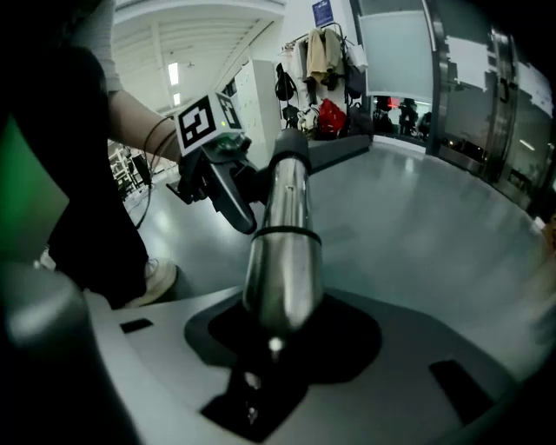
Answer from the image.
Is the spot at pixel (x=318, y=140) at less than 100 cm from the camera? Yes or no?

No

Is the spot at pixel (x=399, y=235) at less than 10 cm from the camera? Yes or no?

No

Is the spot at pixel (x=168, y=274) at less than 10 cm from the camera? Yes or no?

No

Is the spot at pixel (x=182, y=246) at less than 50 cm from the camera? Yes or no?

Yes

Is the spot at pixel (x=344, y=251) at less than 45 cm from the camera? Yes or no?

Yes

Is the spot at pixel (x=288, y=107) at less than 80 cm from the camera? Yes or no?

No

